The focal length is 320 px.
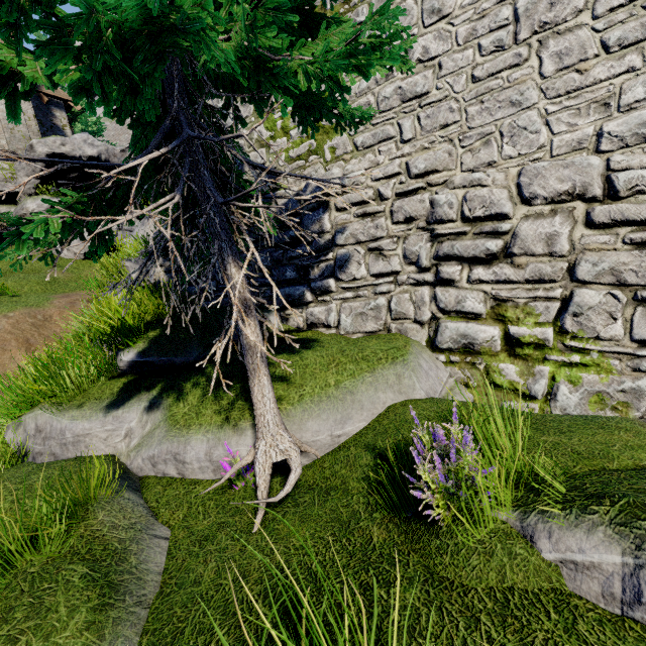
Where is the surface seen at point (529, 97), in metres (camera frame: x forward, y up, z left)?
(4.55, 3.18, -2.91)

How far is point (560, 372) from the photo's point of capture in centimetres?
434

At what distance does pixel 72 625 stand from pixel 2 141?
73.3 ft

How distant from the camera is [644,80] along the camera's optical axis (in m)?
3.96

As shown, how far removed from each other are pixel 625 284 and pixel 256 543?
5090mm

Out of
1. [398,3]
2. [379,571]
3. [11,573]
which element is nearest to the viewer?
[379,571]

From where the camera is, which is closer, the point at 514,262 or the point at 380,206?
the point at 514,262

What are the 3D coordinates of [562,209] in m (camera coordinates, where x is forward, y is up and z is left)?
(4.23, 1.49, -3.14)

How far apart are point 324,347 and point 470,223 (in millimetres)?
2890

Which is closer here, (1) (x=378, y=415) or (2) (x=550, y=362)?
(1) (x=378, y=415)

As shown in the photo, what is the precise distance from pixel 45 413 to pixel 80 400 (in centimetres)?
66

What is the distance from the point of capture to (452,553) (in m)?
2.14

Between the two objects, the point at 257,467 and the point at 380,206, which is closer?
the point at 257,467

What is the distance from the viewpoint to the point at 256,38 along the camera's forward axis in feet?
7.22

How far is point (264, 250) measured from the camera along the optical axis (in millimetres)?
6762

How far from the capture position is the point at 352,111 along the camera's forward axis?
410 cm

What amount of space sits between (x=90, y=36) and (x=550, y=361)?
18.4 feet

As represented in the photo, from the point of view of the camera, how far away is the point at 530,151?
4.68 m

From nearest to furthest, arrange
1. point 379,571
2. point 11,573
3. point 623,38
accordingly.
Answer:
point 379,571, point 11,573, point 623,38

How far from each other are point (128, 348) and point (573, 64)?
7.68 m

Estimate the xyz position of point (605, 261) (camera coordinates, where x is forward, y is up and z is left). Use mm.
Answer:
(4027, 761, -3518)

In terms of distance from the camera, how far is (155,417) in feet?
14.9

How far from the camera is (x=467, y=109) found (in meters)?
4.95
